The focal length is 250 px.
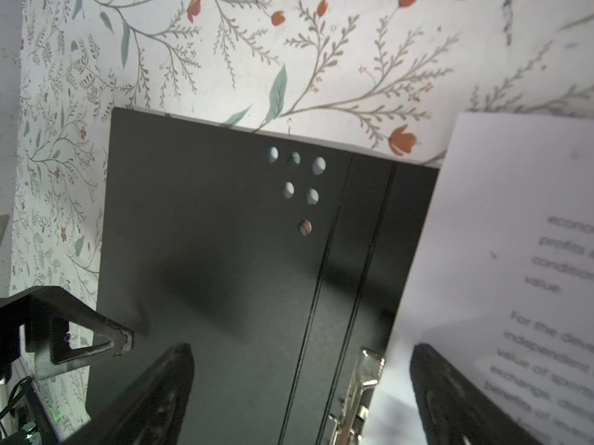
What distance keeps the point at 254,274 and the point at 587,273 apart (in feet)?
0.444

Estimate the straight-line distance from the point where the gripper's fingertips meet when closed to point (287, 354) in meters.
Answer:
0.045

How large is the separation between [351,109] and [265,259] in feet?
0.281

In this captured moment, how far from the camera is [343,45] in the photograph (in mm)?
115

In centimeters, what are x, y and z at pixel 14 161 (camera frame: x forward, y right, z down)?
(48.2, -53.3, -10.8)

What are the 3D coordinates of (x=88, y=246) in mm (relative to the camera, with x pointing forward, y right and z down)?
(282, -231, 24)

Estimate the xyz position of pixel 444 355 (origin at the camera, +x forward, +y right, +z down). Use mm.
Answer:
(94, 56, 47)

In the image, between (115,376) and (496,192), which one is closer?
(496,192)

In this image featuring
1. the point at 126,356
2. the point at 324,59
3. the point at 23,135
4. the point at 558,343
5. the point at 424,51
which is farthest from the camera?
the point at 23,135

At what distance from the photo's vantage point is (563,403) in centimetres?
7.8

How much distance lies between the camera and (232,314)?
158 millimetres

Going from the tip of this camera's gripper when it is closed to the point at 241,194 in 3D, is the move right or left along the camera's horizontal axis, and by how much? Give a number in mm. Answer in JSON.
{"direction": "left", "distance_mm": 34}

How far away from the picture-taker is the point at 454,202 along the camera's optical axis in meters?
0.091

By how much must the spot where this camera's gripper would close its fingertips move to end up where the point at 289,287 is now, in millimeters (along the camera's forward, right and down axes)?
(38, -5, -16)

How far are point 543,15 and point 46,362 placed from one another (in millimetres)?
348

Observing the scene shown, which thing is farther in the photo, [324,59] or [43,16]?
[43,16]

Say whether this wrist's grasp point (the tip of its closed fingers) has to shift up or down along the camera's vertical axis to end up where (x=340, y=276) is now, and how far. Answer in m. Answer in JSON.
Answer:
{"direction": "up", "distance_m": 0.025}

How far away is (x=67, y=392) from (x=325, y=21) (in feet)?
1.543

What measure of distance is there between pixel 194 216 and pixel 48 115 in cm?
33.7

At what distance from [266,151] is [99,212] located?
0.228m

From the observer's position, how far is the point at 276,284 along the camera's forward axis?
139mm

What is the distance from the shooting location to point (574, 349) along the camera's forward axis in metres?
0.076

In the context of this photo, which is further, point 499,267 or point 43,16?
point 43,16

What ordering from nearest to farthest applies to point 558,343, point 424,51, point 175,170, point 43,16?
point 558,343 → point 424,51 → point 175,170 → point 43,16

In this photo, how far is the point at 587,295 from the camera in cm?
7.4

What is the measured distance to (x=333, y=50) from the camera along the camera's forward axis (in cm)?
11.8

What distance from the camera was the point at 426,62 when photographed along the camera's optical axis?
0.319ft
